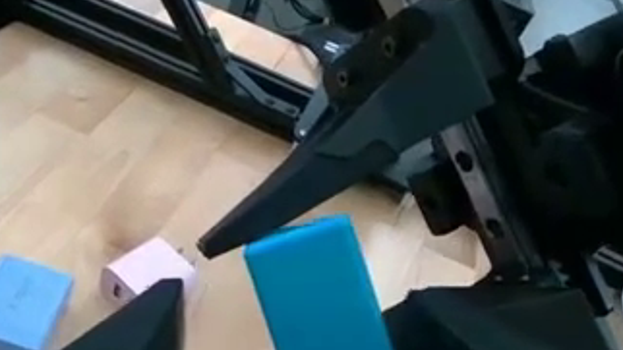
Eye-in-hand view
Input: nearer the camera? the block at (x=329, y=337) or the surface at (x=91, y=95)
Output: The block at (x=329, y=337)
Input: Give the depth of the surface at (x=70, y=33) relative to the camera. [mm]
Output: 571 mm
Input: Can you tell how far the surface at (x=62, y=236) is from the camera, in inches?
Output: 15.8 in
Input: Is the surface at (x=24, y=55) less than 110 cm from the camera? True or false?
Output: True
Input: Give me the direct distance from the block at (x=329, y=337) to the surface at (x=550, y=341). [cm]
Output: 7.8 cm
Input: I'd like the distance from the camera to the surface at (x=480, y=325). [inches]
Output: 3.4 in
